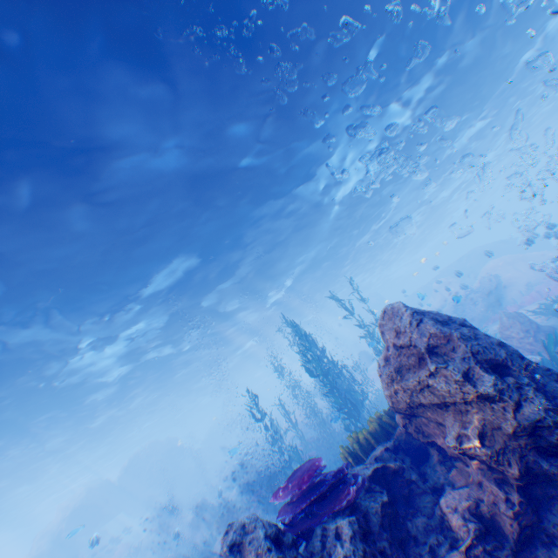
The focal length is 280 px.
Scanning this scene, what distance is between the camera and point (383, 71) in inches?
457

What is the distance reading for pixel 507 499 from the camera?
12.4 ft

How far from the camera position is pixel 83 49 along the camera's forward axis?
19.9 feet

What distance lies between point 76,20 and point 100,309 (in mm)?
11279

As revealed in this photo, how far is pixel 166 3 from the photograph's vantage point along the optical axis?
6234 mm

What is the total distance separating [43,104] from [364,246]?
2842 centimetres

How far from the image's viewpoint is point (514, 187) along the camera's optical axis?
195ft

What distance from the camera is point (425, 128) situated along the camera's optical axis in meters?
17.4

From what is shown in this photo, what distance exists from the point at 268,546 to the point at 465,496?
298cm

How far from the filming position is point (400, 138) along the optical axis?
16.6m

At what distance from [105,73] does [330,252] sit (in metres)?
21.2

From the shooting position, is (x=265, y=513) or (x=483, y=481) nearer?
(x=483, y=481)

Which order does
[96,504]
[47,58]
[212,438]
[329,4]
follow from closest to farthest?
1. [47,58]
2. [329,4]
3. [96,504]
4. [212,438]

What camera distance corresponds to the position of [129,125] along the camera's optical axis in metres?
7.80

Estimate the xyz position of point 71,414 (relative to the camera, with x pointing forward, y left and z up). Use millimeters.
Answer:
(21688, 16096, -10539)

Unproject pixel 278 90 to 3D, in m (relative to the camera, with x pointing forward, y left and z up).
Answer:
(9.54, 0.01, 6.45)

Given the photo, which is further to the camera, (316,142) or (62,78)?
(316,142)

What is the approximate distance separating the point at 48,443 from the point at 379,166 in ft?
112

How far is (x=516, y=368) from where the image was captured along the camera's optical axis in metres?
4.07

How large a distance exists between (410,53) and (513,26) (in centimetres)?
780

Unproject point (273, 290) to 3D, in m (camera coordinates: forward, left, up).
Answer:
(25.28, 0.51, -1.07)

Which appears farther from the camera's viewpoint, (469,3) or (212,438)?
(212,438)

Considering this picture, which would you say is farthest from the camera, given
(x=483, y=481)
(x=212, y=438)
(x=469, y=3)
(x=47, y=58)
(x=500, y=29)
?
(x=212, y=438)
